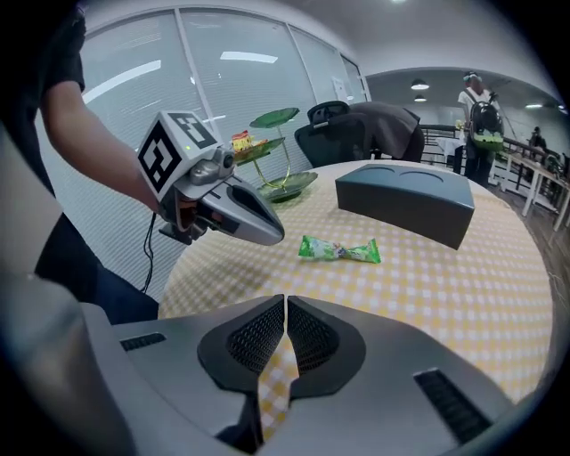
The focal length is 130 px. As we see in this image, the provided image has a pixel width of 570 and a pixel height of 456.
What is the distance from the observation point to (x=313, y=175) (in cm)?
45.2

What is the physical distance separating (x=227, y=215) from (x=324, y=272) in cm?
14.1

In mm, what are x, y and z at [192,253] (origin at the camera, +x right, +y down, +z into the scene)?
(-275, 67, 343)

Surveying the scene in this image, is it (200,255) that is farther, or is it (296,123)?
(296,123)

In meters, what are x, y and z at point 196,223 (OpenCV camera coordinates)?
(-0.119, -0.009, 0.157)

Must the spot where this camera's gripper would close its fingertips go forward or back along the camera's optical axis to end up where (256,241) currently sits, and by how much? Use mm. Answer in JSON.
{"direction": "forward", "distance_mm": 50}

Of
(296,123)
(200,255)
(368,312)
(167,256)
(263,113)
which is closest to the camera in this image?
(368,312)

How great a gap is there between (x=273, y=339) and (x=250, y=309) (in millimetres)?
32

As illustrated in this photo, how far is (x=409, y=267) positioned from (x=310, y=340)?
0.517 feet

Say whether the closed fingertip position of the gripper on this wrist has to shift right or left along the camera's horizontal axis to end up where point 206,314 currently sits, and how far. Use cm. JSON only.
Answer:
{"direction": "left", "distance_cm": 3.9}

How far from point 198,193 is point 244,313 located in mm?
113

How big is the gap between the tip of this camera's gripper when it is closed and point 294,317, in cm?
2.5

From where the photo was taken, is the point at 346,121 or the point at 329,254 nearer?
the point at 329,254

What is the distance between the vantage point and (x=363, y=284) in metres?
0.142

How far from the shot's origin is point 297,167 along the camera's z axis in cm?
113.4

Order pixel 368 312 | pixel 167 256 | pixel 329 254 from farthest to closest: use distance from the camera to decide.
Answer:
pixel 167 256, pixel 329 254, pixel 368 312

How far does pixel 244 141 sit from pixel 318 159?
2.611ft

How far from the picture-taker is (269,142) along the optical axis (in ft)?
0.859

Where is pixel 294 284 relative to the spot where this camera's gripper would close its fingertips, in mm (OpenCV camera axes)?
(17, 21, 68)

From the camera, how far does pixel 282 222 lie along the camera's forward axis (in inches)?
12.87

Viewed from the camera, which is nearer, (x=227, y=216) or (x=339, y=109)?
(x=227, y=216)

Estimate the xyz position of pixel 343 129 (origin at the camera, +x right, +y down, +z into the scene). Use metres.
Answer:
(0.322, -0.577, 0.629)

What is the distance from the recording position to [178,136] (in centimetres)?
8.2

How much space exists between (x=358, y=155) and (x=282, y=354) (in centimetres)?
96.3

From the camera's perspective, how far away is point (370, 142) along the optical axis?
2.053 feet

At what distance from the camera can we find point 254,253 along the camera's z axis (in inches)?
10.16

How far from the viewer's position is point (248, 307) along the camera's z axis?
8.1cm
